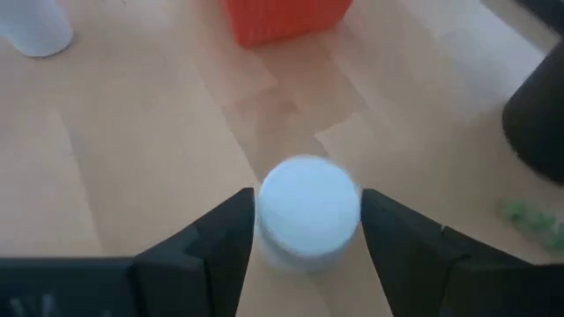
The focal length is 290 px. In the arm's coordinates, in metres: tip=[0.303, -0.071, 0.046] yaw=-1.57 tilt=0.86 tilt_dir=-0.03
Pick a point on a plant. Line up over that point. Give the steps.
Plant: pixel (530, 218)
Where the gripper would land: (309, 206)
Gap right in the picture ≈ 0.138 m
Gap up in the picture ≈ 0.013 m (measured in the arm's xy plane; from this camera angle, the point appears below the landing spot)
Picture right, in the arm's axes = (cos(yaw), sin(yaw)) = (cos(-1.57), sin(-1.57)) = (0.001, -1.000)
Picture up, in the arm's axes = (-sin(yaw), cos(yaw)) = (1.000, 0.001)
Move = gap right × picture right + gap up × picture up = 0.138 × (0.001, -1.000) + 0.013 × (1.000, 0.001) = (0.013, -0.138) m
New position = tip + move = (0.303, -0.071) + (0.013, -0.138) = (0.316, -0.209) m
Length of the move = √(0.013² + (-0.138)²) = 0.139 m
Lined up to begin with (within 0.02 m)? 0.139 ≥ 0.02, so no
